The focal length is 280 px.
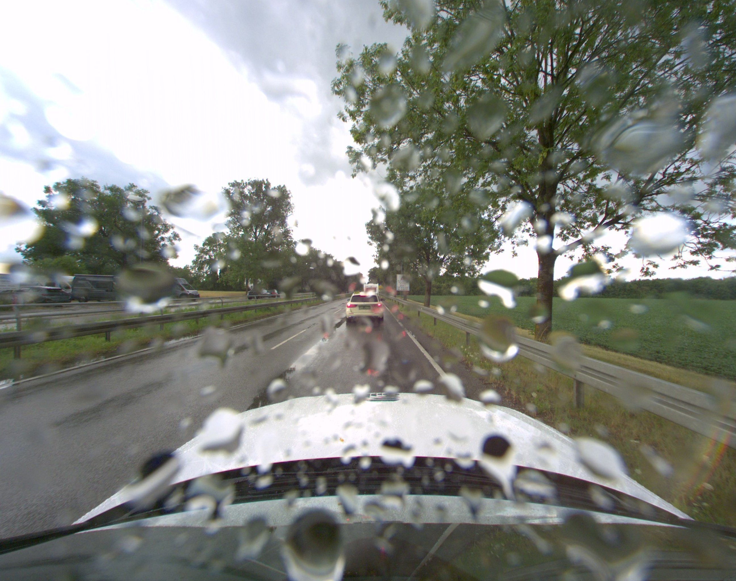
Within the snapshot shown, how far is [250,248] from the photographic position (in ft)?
183

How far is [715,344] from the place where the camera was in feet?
42.3

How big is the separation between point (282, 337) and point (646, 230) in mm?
13144

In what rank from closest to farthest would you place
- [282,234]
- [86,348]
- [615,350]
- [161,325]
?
[86,348], [161,325], [615,350], [282,234]

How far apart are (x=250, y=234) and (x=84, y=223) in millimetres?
37854

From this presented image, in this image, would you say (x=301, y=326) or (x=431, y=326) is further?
(x=301, y=326)

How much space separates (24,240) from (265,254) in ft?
111

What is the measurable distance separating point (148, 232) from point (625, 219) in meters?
31.1

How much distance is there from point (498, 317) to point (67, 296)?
119ft

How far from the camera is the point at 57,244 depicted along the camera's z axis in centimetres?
1887

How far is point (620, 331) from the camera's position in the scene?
54.5ft

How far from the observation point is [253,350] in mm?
7194

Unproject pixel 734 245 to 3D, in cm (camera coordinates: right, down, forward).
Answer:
(1028, -121, 783)

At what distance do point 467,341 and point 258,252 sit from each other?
5228 cm

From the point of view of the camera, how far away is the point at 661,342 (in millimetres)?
13586

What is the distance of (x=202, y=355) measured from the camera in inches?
263

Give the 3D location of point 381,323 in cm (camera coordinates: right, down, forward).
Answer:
(38, 156, 1259)

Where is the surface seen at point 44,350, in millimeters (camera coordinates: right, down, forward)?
(-8321, 1535, 6976)

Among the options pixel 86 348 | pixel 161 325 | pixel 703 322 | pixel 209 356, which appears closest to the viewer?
pixel 209 356

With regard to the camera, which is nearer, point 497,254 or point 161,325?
point 161,325

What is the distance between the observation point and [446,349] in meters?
7.13

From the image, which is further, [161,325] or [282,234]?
[282,234]

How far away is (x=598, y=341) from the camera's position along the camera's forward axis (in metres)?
14.4
